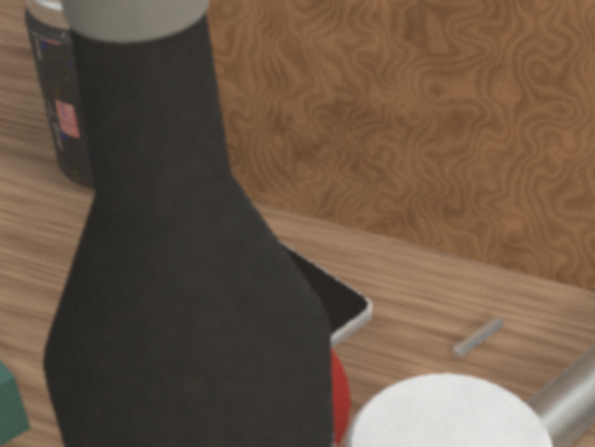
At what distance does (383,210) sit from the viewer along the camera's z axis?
59.5 cm

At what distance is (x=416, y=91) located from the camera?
53.9 cm

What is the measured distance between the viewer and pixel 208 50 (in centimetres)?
23.0

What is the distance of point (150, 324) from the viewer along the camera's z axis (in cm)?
25.0

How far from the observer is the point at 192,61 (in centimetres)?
22.5

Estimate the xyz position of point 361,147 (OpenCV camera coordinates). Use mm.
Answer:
(34, -40, 576)

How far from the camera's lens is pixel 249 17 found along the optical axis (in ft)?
1.83

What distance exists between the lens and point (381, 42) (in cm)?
53.0

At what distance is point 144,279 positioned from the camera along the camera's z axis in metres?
0.25

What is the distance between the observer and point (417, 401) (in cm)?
37.1
